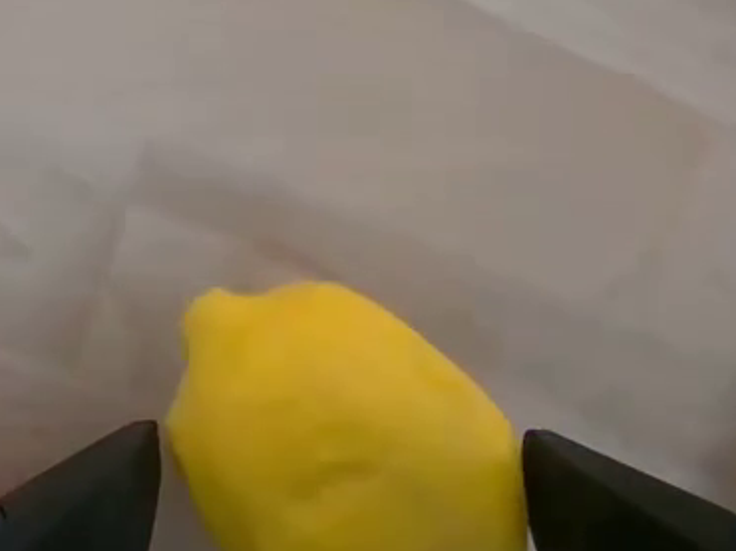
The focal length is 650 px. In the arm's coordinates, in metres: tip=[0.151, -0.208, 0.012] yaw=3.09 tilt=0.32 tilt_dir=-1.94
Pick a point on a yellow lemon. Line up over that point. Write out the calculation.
Yellow lemon: pixel (345, 466)
Where the gripper would land: (349, 447)
Offset right in the image ≈ -0.003 m
Offset up in the image ≈ 0.001 m
Image right, in the arm's axes = (cos(yaw), sin(yaw)) = (cos(3.09), sin(3.09)) = (-0.999, 0.052)
Image up, in the arm's axes = (-sin(yaw), cos(yaw)) = (-0.052, -0.999)
Move = offset right × image right + offset up × image up = -0.003 × (-0.999, 0.052) + 0.001 × (-0.052, -0.999) = (0.003, -0.001) m
New position = tip + move = (0.151, -0.208) + (0.003, -0.001) = (0.154, -0.209) m
Length of the move = √(0.003² + (-0.001)²) = 0.003 m
Lined up already (within 0.02 m)? 0.003 < 0.02, so yes
